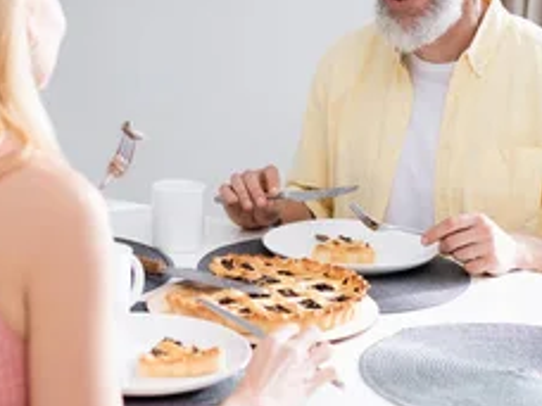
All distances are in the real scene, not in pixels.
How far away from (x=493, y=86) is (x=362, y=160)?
10.3 inches

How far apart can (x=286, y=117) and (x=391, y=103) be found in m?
1.19

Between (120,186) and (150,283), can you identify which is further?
(120,186)

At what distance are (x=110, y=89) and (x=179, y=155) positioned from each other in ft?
0.94

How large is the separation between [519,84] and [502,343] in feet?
2.45

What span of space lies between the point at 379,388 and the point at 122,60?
2.45m

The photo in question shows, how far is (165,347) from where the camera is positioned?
1571 mm

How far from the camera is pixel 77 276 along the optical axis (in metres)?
1.25

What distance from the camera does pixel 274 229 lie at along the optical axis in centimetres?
221

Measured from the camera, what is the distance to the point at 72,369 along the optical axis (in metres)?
1.26

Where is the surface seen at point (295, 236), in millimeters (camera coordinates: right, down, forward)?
(37, 49, 2152)

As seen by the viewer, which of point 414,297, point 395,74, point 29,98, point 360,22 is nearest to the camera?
point 29,98

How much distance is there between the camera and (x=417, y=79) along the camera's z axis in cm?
250

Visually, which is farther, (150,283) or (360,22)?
(360,22)

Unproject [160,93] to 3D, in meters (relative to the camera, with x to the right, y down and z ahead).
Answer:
(-0.29, -0.29, 3.86)

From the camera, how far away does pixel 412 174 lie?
8.15ft

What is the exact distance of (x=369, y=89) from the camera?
2.52 metres

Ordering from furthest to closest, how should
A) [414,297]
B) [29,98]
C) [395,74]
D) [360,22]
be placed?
[360,22]
[395,74]
[414,297]
[29,98]

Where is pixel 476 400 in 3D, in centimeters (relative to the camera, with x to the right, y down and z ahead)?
(22, 21, 157)

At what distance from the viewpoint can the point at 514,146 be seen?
7.80 ft

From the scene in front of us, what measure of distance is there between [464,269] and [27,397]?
0.90 metres

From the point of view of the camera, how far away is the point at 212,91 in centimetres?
377

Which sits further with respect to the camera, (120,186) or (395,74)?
(120,186)
